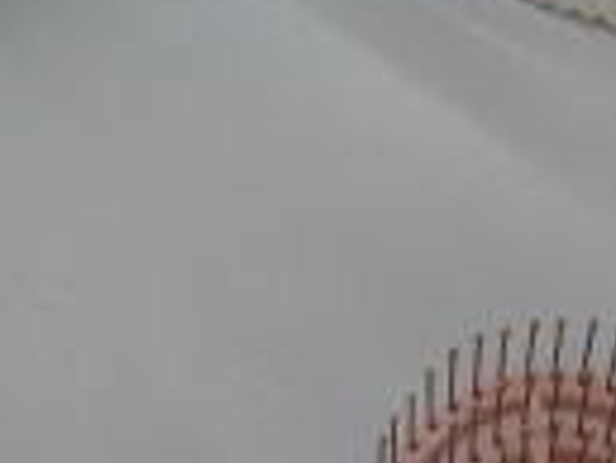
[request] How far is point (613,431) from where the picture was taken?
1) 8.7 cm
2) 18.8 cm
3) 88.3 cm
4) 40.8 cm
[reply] 2) 18.8 cm
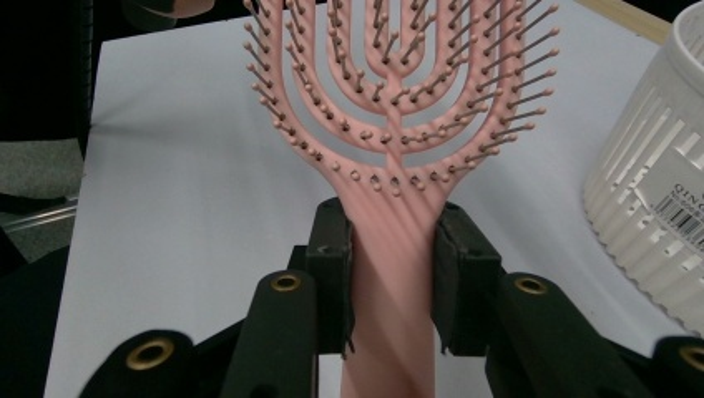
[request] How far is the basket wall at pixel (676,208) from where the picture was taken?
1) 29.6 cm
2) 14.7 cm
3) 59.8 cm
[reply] 2) 14.7 cm
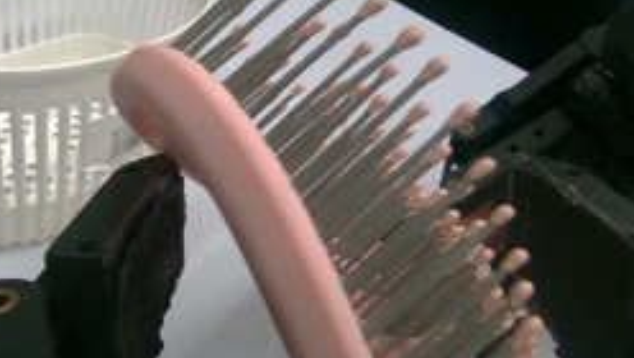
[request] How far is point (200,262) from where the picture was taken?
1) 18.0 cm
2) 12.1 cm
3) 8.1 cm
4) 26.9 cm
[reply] 4) 26.9 cm
